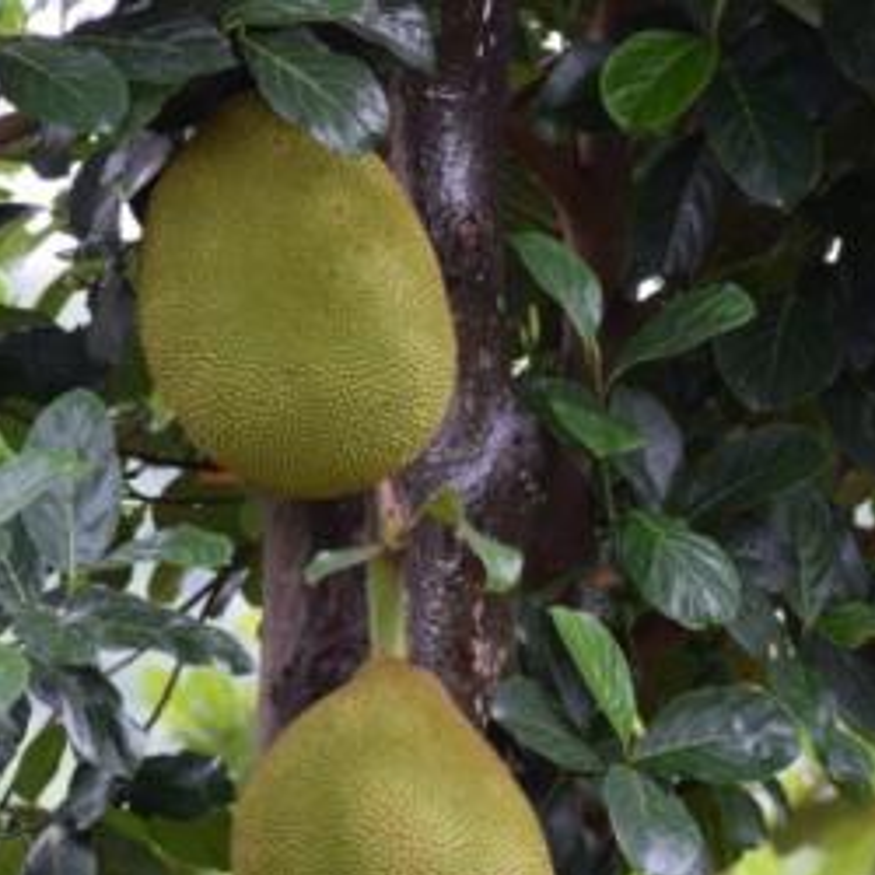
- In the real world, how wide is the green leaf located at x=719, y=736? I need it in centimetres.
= 7.8
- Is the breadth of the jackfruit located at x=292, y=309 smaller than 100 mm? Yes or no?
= no
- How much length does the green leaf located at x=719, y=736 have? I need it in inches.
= 5.1
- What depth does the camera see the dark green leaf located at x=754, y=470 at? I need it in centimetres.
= 390.6
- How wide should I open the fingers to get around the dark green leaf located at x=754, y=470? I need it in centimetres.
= 6.5
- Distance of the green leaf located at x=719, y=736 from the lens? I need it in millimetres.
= 3730
